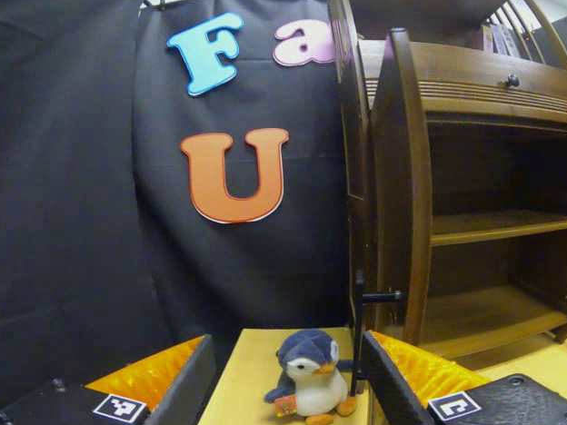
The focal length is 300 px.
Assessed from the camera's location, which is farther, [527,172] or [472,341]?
[527,172]

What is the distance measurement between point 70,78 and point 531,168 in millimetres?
1273

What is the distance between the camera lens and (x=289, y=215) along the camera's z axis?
819 millimetres

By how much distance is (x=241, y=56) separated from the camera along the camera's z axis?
78.9 centimetres

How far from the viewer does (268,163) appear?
2.643 feet

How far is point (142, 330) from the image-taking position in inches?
26.17

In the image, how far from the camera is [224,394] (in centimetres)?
48.6

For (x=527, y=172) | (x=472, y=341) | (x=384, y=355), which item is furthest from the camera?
(x=527, y=172)

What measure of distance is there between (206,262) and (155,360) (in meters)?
0.735

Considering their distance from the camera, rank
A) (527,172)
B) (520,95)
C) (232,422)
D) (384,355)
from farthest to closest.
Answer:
(527,172) → (232,422) → (520,95) → (384,355)

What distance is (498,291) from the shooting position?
68.5cm

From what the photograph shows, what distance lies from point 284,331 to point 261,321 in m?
0.094

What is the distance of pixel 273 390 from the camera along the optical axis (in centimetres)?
41.0

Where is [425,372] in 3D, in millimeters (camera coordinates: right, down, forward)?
(59, 77, 94)

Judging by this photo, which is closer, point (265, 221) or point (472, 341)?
point (472, 341)

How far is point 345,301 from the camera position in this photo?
2.755 feet

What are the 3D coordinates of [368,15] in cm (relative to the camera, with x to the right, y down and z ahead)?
(25.6, -69.1, 67.5)

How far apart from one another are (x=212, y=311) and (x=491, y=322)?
31.26 inches

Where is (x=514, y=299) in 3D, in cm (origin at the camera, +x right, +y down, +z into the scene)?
(66.2, 28.6, 60.5)

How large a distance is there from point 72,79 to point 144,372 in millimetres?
777

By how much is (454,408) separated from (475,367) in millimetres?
630

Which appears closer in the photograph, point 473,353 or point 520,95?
point 520,95

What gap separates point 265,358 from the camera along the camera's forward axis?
25.17 inches
